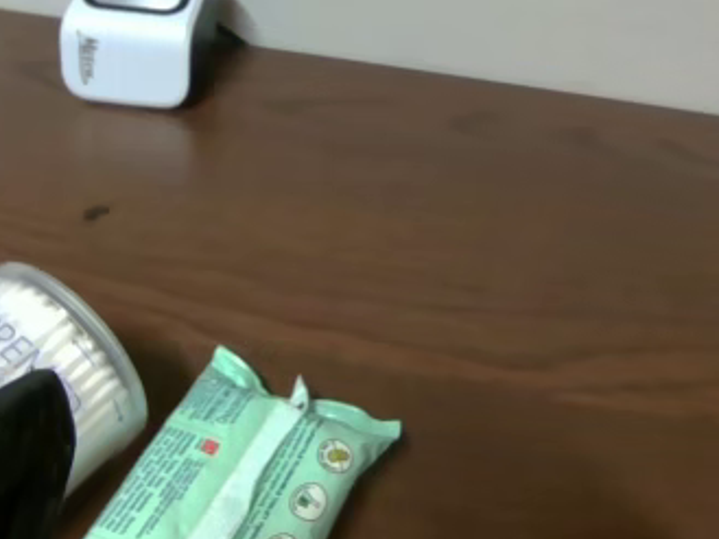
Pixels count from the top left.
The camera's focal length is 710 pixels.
Input: How should the jaws travel relative to themselves to get to the green packet at pixel column 256, row 459?
Output: Left 2.2 inches, down 4.7 inches, forward 4.2 inches
